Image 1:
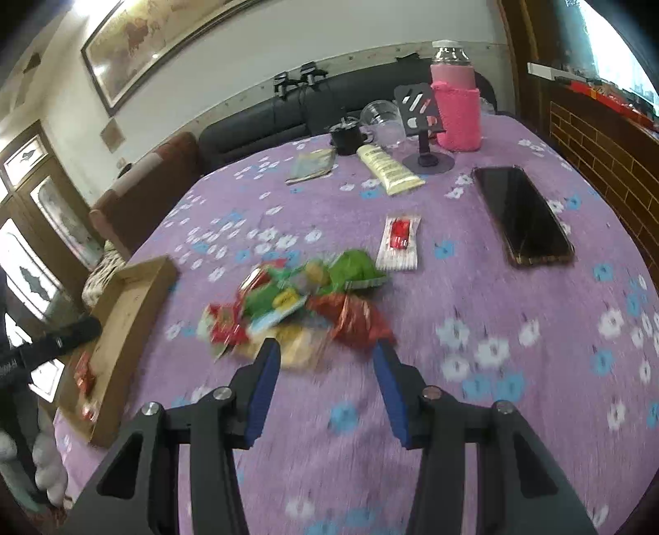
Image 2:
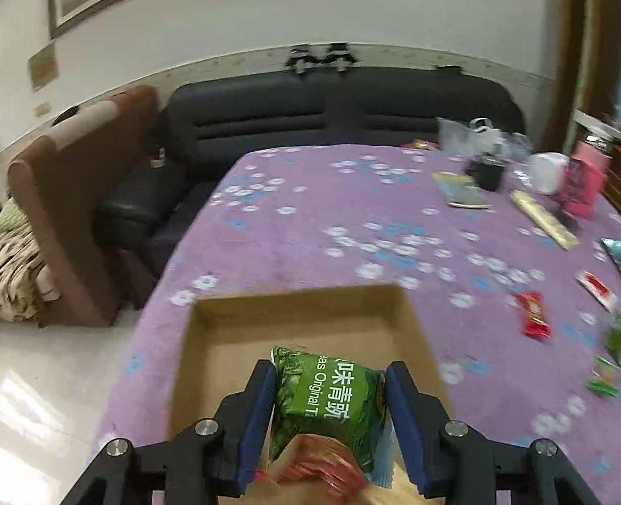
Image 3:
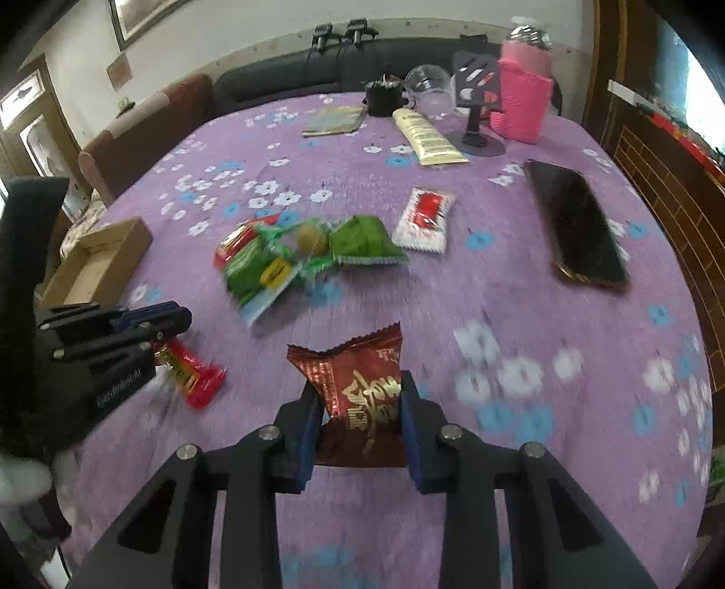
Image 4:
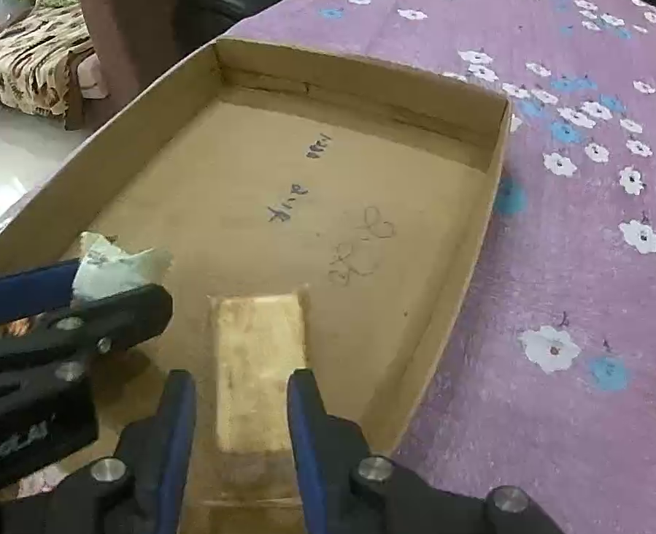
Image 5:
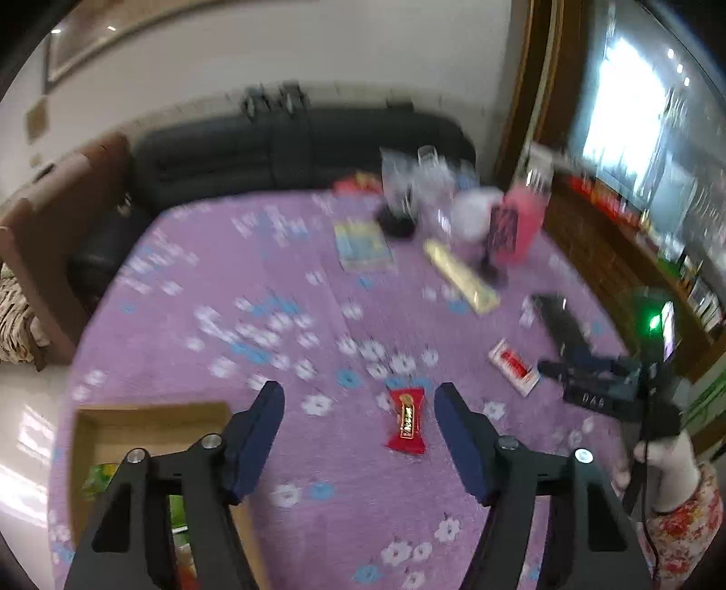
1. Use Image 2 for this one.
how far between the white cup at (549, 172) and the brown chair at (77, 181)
Looks like 1.452 meters.
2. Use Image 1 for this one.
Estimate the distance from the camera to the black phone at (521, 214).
Approximately 0.194 meters.
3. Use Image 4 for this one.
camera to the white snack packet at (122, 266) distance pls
0.145 meters from the camera.
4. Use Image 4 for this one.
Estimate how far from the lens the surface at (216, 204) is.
The camera is 0.230 meters from the surface at (216, 204).
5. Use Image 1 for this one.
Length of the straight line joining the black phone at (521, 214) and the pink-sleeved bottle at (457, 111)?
Just about 0.187 meters.
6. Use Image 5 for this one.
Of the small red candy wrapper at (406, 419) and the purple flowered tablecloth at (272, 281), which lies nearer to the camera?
Pretty sure it's the small red candy wrapper.
